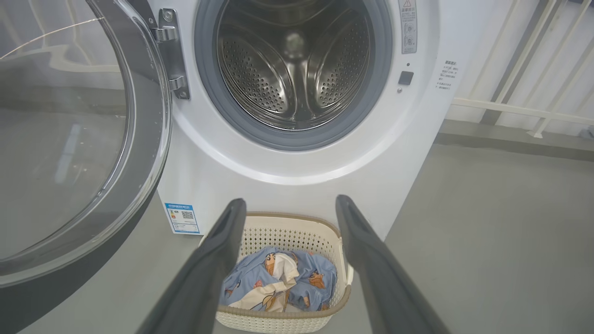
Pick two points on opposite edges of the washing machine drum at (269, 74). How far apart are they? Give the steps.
Physical size: about 31.5 cm
Endpoints: (200, 74), (386, 74)
Apparent size = 386 - 200 = 186 px
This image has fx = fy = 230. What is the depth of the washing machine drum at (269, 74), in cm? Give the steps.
Distance = focal length * physical size / apparent size = 230 * 31.5 / 186 = 39.0 cm
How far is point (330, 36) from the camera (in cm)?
37.7
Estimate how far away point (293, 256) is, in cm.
52.5
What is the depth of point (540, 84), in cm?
117.9
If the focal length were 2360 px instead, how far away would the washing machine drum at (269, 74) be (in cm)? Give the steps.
Distance = focal length * physical size / apparent size = 2360 * 31.5 / 186 = 399.7 cm
